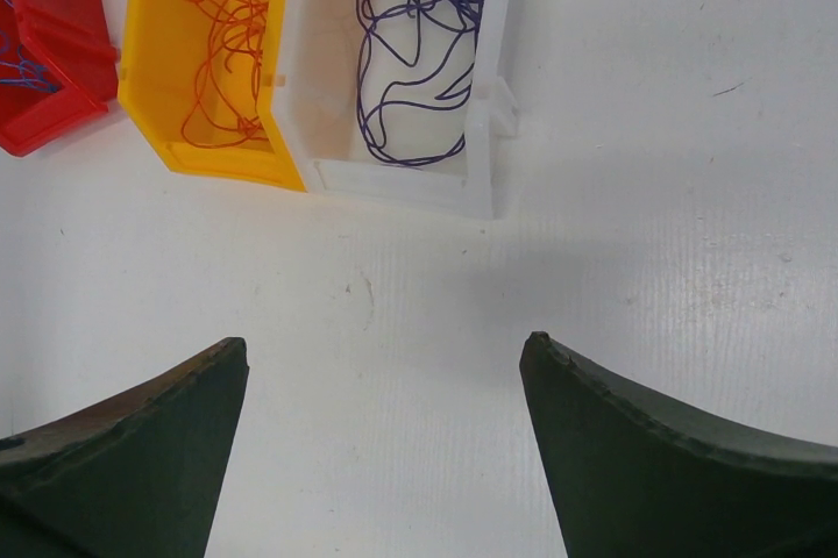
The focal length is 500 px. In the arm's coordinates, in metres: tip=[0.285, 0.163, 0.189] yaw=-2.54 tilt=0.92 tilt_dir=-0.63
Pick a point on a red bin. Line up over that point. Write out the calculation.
Red bin: pixel (52, 31)
Spot straight below the gripper: (495, 296)
Gap right in the picture ~ -0.314 m
Gap up in the picture ~ 0.190 m
Picture right, in the arm's axes = (cos(yaw), sin(yaw)) = (cos(-2.54), sin(-2.54)) = (-0.824, -0.566)
Picture up, in the arm's axes = (-sin(yaw), cos(yaw)) = (0.566, -0.824)
Move = gap right * picture right + gap up * picture up = -0.314 * (-0.824, -0.566) + 0.190 * (0.566, -0.824) = (0.366, 0.021) m
New position = tip + move = (0.285, 0.163) + (0.366, 0.021) = (0.651, 0.184) m
Distance to move = sqrt(0.366**2 + 0.021**2) = 0.367 m
Already lined up (within 0.02 m)? 0.367 >= 0.02, so no
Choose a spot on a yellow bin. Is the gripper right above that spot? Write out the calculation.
Yellow bin: pixel (170, 23)
Spot straight below the gripper: (495, 296)
Gap right in the picture ~ -0.206 m
Gap up in the picture ~ 0.180 m
Picture right, in the arm's axes = (cos(yaw), sin(yaw)) = (cos(-2.54), sin(-2.54)) = (-0.824, -0.566)
Picture up, in the arm's axes = (-sin(yaw), cos(yaw)) = (0.566, -0.824)
Move = gap right * picture right + gap up * picture up = -0.206 * (-0.824, -0.566) + 0.180 * (0.566, -0.824) = (0.272, -0.032) m
New position = tip + move = (0.285, 0.163) + (0.272, -0.032) = (0.557, 0.131) m
Distance to move = sqrt(0.272**2 + (-0.032)**2) = 0.274 m
Lined up (within 0.02 m)? 0.274 >= 0.02, so no
